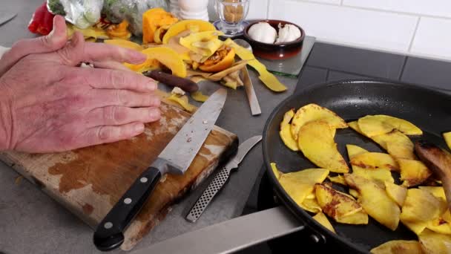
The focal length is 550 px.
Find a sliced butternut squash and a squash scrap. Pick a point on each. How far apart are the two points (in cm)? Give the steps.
Sliced butternut squash: at (162, 59), depth ≈ 89.7 cm
Squash scrap: at (386, 125), depth ≈ 75.9 cm
Gap in the image plane ≈ 34.5 cm
Depth gap = 89.7 − 75.9 = 13.8 cm
Straight-line distance = √(gap in the image plane² + depth gap²) = √(34.5² + 13.8²) = 37.2 cm
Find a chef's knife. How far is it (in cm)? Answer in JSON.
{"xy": [159, 168], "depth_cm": 66.3}
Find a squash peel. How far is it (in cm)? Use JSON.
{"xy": [257, 67], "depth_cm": 91.4}
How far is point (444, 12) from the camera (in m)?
0.935
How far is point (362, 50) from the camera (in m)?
1.015
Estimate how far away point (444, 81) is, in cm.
92.6
